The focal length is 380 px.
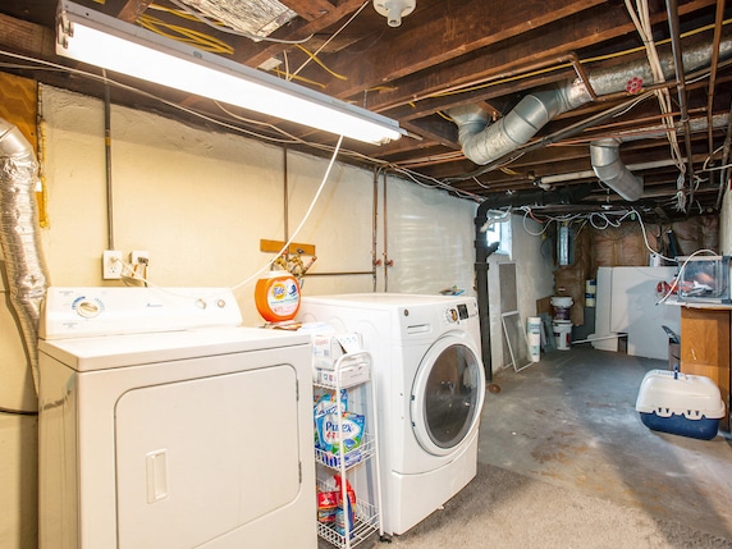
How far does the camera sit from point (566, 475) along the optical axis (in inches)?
98.0

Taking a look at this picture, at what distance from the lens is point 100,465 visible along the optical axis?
1.06 meters

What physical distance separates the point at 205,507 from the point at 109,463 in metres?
0.34

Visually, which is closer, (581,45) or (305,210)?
(581,45)

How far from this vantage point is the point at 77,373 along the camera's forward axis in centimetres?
107

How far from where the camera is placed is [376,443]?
1947mm

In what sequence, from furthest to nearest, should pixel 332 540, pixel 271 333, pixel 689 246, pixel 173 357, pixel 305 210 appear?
pixel 689 246
pixel 305 210
pixel 332 540
pixel 271 333
pixel 173 357

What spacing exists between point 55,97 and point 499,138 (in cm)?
212

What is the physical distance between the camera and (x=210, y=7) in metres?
1.24

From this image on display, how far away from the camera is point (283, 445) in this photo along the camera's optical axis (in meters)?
1.46

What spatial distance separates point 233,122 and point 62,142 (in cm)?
83

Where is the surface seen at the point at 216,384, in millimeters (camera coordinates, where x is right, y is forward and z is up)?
(-495, 1296, -368)

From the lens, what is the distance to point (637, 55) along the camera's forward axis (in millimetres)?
1563

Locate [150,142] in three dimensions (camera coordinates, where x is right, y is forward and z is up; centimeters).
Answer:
(-109, 199, 67)

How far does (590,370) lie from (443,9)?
16.2ft

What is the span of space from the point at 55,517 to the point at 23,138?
1352 mm

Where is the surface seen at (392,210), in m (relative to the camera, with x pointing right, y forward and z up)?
(0.24, 3.45, 0.58)

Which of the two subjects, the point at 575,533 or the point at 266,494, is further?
the point at 575,533

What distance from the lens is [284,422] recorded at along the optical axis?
57.7 inches

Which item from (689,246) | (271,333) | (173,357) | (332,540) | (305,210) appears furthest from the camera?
(689,246)

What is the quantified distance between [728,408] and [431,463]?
3.11m

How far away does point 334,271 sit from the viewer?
115 inches

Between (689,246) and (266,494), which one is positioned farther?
(689,246)
